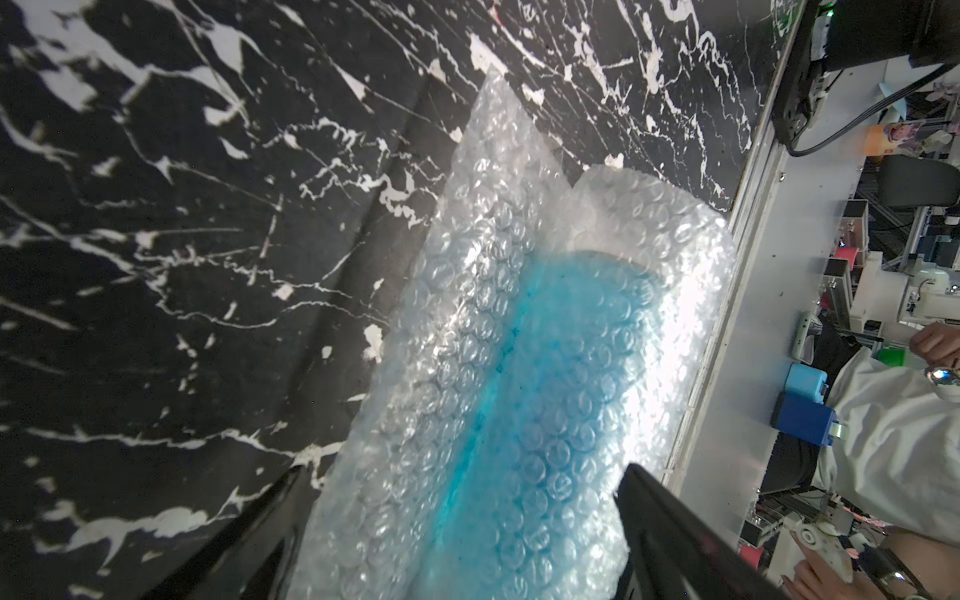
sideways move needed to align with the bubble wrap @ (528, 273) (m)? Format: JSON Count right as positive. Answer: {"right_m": 0.026}
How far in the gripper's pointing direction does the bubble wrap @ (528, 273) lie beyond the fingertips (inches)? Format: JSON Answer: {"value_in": 2.9}
